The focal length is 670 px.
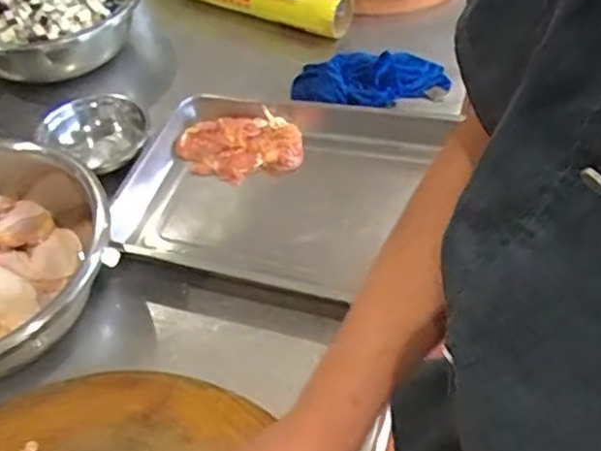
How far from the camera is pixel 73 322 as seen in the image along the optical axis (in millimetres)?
811

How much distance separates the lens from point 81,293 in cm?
74.8

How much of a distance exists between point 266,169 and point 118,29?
413mm

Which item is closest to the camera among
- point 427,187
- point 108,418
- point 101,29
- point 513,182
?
point 513,182

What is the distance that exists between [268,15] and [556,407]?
1.09 metres

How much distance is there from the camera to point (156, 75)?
4.482ft

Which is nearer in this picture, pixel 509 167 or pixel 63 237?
pixel 509 167

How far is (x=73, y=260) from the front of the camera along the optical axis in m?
0.88

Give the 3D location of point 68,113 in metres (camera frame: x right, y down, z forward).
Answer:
(-0.379, -0.182, 1.057)

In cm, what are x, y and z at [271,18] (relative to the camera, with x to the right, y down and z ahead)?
(-5.4, -39.0, 124.3)

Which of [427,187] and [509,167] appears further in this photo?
[427,187]

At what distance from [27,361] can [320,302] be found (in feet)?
1.18

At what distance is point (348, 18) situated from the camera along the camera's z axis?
1.24 m

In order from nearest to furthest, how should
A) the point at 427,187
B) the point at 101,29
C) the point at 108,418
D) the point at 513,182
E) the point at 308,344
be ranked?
the point at 513,182 < the point at 427,187 < the point at 108,418 < the point at 308,344 < the point at 101,29

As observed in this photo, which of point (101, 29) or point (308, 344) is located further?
point (101, 29)

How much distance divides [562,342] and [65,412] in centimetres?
51.5

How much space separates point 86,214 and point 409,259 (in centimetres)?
65.0

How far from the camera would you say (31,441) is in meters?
0.62

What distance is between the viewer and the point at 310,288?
2.796 ft

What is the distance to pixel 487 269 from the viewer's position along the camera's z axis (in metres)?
0.31

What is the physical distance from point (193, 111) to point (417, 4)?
518mm

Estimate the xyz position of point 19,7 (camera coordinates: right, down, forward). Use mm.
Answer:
(-474, -368, 1079)

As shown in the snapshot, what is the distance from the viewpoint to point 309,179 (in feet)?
3.21
